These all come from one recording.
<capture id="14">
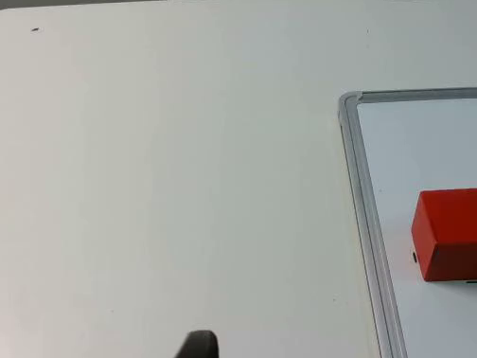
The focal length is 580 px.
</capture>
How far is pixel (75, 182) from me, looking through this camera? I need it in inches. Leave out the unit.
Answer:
21.2
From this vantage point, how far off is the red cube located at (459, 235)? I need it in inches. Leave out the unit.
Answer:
15.9
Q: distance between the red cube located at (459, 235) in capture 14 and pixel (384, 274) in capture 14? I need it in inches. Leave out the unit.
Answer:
2.8
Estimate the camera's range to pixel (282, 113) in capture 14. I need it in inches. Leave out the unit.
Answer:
23.5
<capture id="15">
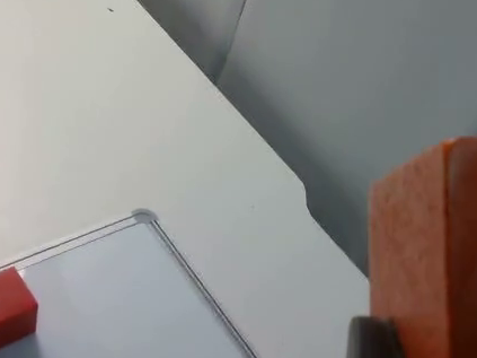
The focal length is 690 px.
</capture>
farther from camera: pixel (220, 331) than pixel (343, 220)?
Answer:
No.
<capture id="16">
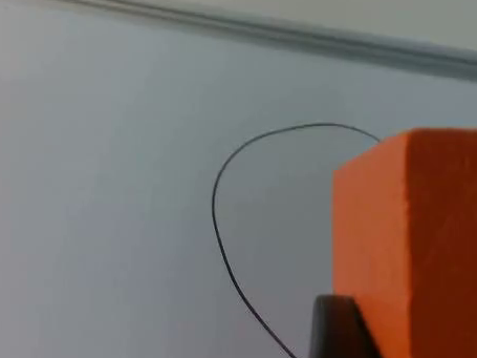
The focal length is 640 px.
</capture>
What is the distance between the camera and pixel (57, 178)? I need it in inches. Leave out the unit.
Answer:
13.9
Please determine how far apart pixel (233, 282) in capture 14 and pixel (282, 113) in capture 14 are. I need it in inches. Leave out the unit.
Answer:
8.4
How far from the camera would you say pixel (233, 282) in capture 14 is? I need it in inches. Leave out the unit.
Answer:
17.9
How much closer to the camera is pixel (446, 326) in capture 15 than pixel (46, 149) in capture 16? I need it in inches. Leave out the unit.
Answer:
10.7
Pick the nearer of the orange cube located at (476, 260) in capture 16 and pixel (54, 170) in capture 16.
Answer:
orange cube located at (476, 260) in capture 16
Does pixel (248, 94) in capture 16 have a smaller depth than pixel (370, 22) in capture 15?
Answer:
Yes.
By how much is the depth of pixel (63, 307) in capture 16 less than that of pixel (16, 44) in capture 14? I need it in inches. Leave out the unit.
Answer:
14.5
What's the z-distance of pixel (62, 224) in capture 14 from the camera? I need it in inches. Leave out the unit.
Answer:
19.8
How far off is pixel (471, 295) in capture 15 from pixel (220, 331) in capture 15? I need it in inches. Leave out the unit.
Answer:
26.7
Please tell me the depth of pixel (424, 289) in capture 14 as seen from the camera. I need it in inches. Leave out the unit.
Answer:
17.2
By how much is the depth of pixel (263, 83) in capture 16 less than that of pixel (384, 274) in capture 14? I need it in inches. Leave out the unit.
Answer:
3.7
